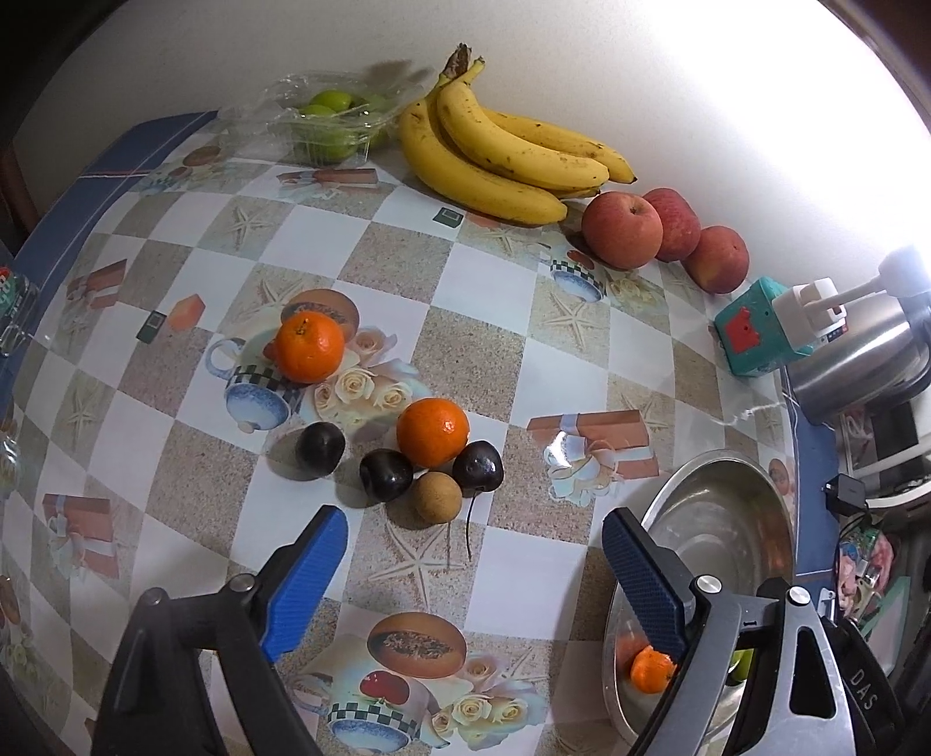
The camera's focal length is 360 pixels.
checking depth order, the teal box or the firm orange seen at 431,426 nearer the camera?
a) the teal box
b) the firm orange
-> b)
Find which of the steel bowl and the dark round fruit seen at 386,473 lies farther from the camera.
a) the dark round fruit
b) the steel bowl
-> b)
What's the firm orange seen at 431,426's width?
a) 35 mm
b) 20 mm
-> a)
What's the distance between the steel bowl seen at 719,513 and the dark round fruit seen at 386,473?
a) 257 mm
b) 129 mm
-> a)
